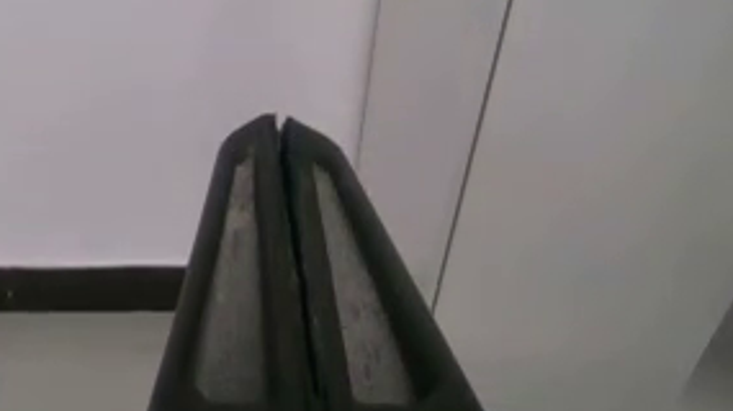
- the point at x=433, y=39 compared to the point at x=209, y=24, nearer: point at x=433, y=39
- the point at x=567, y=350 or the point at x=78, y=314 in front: point at x=567, y=350
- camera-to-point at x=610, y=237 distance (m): 0.55
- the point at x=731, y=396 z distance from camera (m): 0.73
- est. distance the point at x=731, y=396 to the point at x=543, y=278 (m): 0.26
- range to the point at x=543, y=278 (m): 0.56
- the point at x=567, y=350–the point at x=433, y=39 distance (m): 0.24
